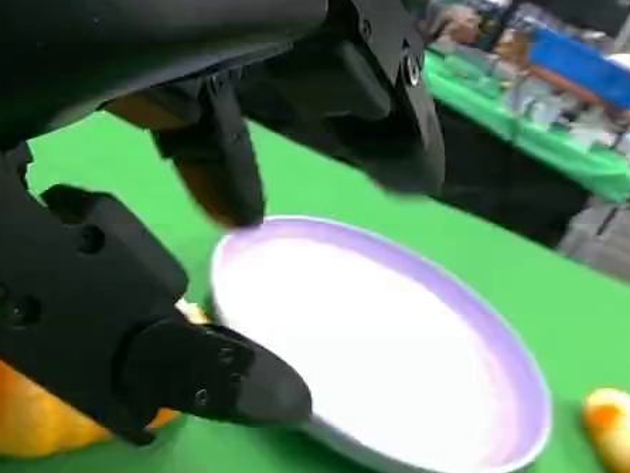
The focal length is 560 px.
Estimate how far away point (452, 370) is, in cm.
32.5
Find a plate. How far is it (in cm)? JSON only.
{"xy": [431, 391], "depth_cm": 29.9}
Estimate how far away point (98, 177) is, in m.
0.361
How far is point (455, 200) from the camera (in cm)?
106.7
